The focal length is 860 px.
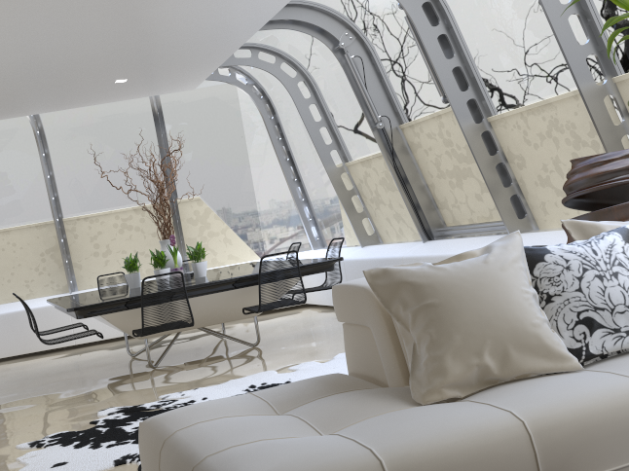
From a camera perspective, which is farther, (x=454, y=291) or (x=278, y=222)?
(x=278, y=222)

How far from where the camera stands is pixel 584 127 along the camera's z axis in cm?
629

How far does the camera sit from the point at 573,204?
5282mm

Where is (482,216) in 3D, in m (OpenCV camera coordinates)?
(1.55, -0.18, 8.07)

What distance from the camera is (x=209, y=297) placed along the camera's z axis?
7771 millimetres

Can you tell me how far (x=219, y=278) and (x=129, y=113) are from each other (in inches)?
169

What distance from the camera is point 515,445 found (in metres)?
2.49

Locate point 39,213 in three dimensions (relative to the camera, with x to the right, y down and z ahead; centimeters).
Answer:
(-368, -29, 1141)

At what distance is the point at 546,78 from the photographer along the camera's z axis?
6.50 metres

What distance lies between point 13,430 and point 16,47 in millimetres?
2979

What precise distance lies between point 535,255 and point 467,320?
477mm

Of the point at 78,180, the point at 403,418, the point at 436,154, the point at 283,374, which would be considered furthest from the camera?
the point at 78,180

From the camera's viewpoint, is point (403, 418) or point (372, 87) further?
point (372, 87)

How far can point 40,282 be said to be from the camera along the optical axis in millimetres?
11597

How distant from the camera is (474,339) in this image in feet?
9.51

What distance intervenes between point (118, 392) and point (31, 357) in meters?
4.48

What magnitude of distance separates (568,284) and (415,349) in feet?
1.95

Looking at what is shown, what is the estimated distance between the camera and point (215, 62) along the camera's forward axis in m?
8.78

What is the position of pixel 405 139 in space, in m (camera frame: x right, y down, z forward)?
(0.91, -0.96, 8.66)

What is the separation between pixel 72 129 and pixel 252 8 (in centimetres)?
506

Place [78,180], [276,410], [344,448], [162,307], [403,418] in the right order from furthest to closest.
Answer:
[78,180], [162,307], [276,410], [403,418], [344,448]

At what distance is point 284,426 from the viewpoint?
9.38 ft
